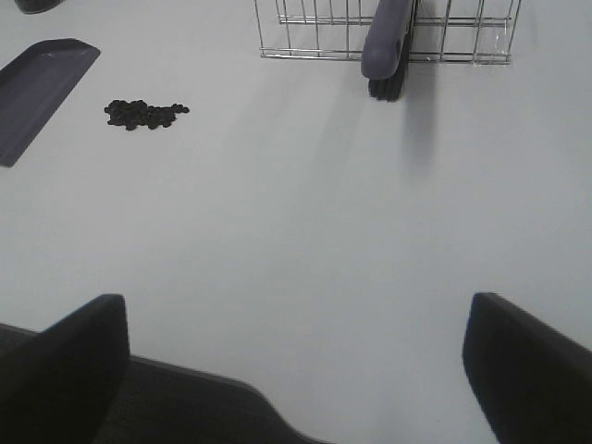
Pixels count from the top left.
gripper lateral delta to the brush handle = right 7 centimeters
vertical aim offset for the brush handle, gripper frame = up 6 centimeters
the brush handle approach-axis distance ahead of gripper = 27 centimeters
